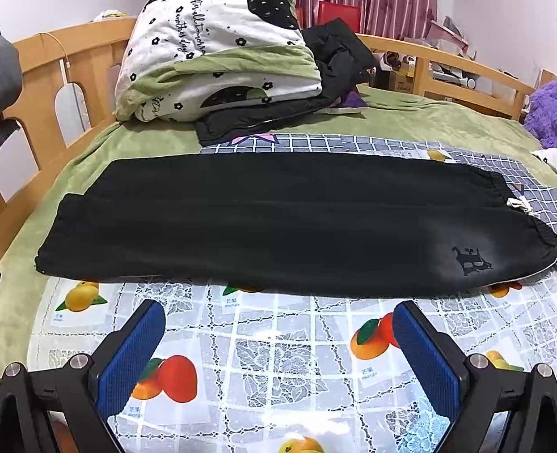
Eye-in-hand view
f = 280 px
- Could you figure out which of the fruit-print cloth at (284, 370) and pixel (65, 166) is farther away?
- That's pixel (65, 166).
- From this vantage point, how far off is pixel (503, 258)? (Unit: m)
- The camera is 0.334 metres from pixel (503, 258).
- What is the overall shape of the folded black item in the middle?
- Long and narrow
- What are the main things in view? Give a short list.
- Folded black garment, fruit-print sheet, green cloth, patterned bedding, wooden bed frame, gripper fingers
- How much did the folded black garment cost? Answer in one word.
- Unknown
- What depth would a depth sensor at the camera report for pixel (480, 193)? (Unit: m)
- The depth is 0.475 metres.
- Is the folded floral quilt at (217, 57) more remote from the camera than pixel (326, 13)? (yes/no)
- no
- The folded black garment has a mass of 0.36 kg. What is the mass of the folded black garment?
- 0.36 kg
